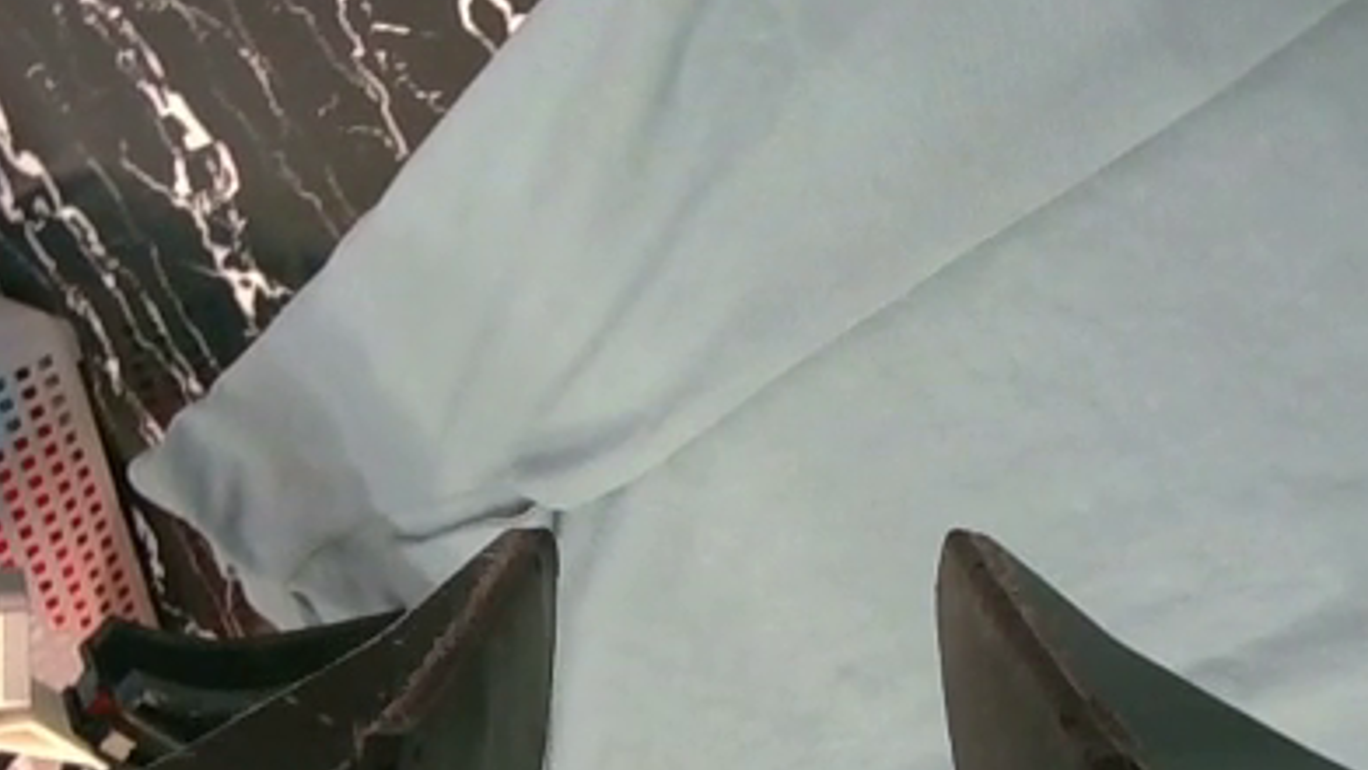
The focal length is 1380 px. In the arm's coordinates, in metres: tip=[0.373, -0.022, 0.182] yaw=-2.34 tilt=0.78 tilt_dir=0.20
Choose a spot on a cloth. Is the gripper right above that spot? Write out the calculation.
Cloth: at (1208, 110)
Spot straight below the gripper: (1301, 170)
Offset right in the image ~ -0.020 m
Offset up in the image ~ 0.009 m
Image right, in the arm's axes = (cos(yaw), sin(yaw)) = (cos(-2.34), sin(-2.34)) = (-0.696, -0.718)
Image up, in the arm's axes = (-sin(yaw), cos(yaw)) = (0.718, -0.696)
Move = offset right * image right + offset up * image up = -0.020 * (-0.696, -0.718) + 0.009 * (0.718, -0.696) = (0.020, 0.008) m
Target = tip + move = (0.373, -0.022) + (0.020, 0.008) = (0.393, -0.014) m
Length of the move = sqrt(0.020**2 + 0.008**2) = 0.022 m
Lined up (within 0.02 m)? 0.022 >= 0.02, so no
